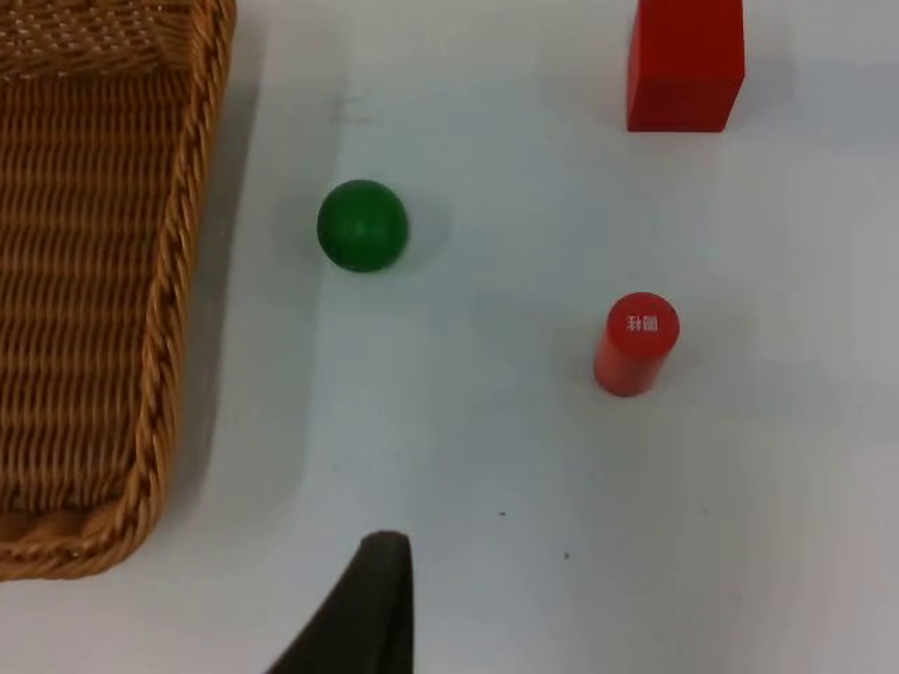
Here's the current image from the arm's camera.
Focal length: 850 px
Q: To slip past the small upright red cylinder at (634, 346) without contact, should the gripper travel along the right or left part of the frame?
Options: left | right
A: left
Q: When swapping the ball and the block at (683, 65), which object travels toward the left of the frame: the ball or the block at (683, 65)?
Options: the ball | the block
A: the block
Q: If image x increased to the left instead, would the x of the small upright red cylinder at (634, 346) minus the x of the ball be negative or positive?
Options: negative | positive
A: negative
